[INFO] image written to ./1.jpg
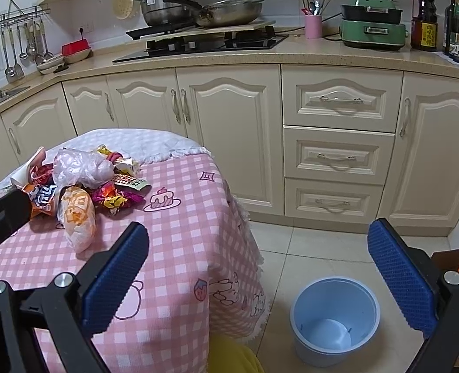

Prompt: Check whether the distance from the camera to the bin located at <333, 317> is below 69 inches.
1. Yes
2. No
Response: 1. Yes

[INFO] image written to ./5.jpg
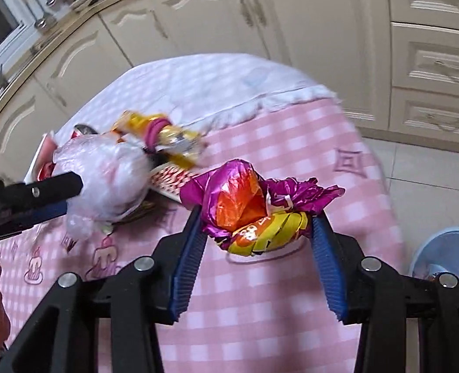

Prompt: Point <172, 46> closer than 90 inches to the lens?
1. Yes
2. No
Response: 1. Yes

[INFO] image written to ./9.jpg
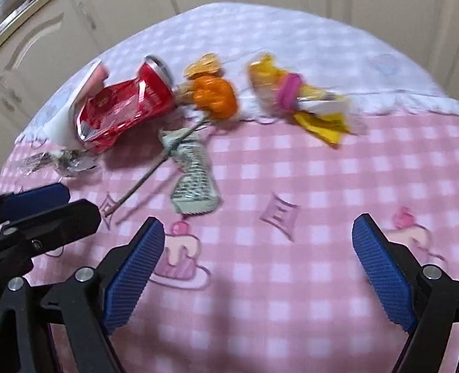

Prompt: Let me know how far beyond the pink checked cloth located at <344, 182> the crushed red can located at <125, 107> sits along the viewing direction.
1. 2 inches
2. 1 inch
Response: 1. 2 inches

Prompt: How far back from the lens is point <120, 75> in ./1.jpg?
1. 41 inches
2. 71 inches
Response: 1. 41 inches

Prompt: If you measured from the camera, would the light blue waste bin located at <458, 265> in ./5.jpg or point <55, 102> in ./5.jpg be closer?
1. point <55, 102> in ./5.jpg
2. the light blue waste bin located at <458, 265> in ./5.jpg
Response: 2. the light blue waste bin located at <458, 265> in ./5.jpg

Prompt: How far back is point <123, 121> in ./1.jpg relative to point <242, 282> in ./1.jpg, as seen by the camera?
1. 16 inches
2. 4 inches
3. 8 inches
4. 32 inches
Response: 4. 32 inches

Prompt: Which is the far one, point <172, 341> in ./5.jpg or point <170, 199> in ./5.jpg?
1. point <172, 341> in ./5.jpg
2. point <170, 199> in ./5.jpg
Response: 2. point <170, 199> in ./5.jpg

